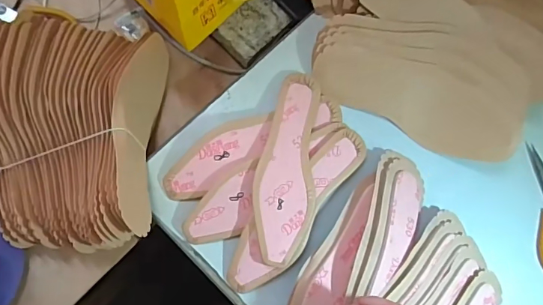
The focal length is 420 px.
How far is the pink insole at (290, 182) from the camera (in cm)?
52.2
